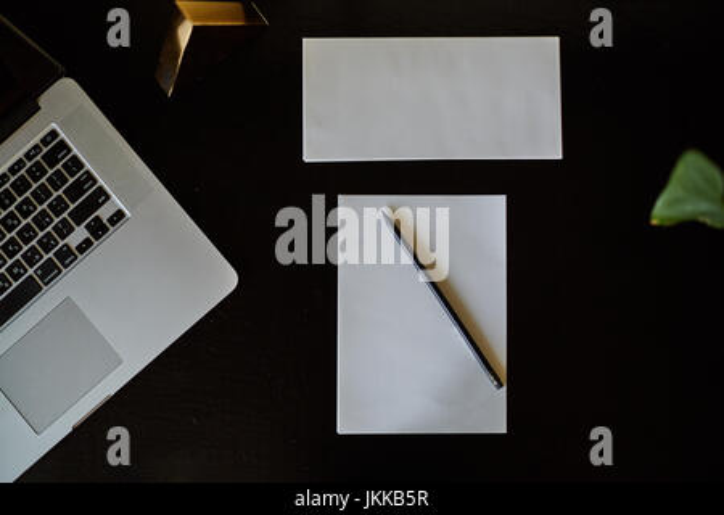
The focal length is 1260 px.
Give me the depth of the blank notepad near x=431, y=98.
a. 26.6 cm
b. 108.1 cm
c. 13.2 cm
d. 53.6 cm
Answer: b
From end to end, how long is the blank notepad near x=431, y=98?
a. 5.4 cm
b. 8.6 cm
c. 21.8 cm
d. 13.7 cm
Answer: c
